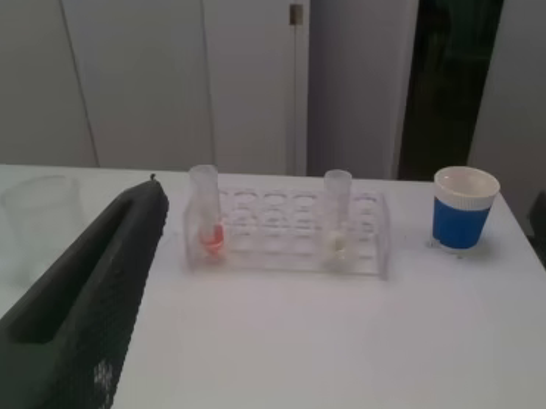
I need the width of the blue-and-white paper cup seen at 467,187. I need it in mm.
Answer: My estimate is 63 mm.
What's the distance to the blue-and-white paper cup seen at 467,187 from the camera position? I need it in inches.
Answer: About 23.2 in from the camera.
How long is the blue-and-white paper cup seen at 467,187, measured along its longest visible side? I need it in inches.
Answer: Somewhere around 4.0 in.
